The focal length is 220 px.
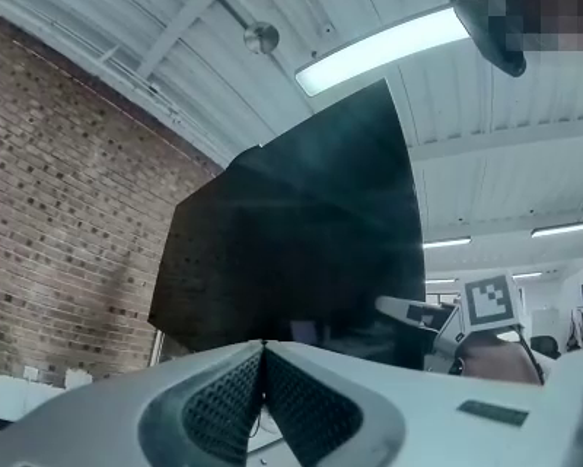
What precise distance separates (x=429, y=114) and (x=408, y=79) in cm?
40.1

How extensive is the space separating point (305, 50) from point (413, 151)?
1.37 m

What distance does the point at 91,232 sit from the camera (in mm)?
1067

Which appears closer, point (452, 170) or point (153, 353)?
point (153, 353)

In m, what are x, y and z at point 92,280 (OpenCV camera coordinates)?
(-1.252, 0.306, 1.040)

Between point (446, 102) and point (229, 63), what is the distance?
1784mm

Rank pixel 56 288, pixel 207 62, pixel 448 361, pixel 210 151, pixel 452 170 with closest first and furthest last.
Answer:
pixel 448 361 < pixel 56 288 < pixel 207 62 < pixel 210 151 < pixel 452 170

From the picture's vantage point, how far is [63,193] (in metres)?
0.93

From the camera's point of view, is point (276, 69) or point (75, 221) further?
point (276, 69)

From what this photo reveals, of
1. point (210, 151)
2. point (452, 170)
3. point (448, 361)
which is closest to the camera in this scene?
point (448, 361)

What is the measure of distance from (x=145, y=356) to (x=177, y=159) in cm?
161.6

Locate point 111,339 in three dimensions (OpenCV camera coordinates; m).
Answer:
(-1.173, 0.715, 1.077)

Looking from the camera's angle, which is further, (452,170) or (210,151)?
(452,170)

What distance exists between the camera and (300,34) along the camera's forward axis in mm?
1209

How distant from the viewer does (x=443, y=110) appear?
1.58 m

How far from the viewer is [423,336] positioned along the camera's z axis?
24.0cm

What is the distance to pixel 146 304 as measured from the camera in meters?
1.33

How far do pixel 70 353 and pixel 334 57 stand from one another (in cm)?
235.8

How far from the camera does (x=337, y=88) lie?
5.183 ft

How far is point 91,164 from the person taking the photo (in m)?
1.08

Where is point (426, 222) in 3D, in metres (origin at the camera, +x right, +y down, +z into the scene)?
(2.106, -0.172, 3.236)

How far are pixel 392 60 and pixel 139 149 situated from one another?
5.956ft

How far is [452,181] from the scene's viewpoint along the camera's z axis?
234.0 centimetres
